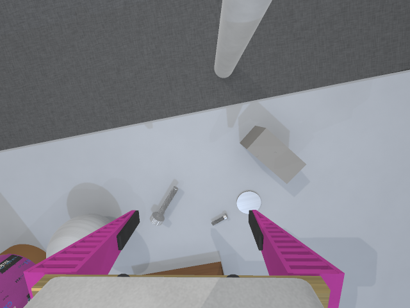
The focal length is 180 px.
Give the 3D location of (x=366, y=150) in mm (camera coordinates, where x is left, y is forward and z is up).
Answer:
(-160, 177, 4)

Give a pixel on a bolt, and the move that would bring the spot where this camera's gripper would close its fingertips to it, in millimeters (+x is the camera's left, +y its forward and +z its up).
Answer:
[158,216], offset (41, 74, -26)

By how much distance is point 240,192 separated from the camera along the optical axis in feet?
0.621

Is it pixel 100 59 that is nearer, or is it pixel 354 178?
pixel 354 178

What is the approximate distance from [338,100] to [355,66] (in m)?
0.947

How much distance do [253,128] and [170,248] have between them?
0.530 feet

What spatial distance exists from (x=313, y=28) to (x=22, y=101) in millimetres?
1428

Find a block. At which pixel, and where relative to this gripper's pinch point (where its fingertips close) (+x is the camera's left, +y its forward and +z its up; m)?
[273,153], offset (-0.062, 0.033, 0.039)

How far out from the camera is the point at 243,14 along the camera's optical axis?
0.320 meters

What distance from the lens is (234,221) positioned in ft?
0.645

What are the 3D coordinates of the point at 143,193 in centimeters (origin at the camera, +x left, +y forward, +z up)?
(6.6, 19.2, -4.3)

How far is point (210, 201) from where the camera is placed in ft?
0.630

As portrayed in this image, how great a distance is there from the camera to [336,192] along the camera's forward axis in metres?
0.187

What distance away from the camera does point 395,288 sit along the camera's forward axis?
0.692 feet

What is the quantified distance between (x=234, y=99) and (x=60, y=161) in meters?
0.796

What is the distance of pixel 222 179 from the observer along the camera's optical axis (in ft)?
0.612

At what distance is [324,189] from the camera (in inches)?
7.36

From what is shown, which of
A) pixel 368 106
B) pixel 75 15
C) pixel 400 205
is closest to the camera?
pixel 368 106

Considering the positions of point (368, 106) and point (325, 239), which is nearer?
point (368, 106)

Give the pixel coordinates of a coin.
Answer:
(248, 201)
